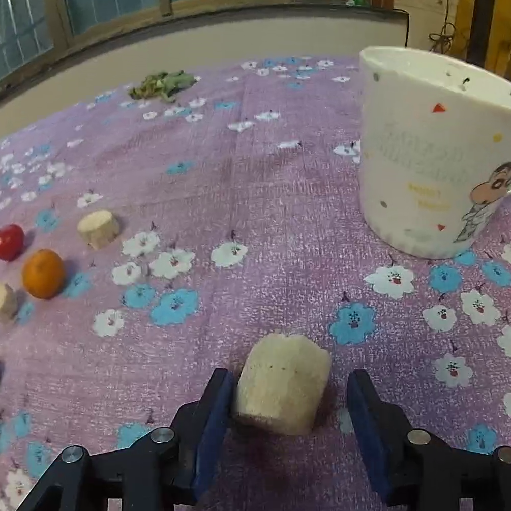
Vertically in the image, from the pale chunk to the white cartoon mug: up or down?
Up
Does the pale chunk come in narrower than 1.5 cm? Write 1 for yes and 0 for no.
0
The pale chunk is where the white cartoon mug has to end up. Which way does it move, left or right?
Left
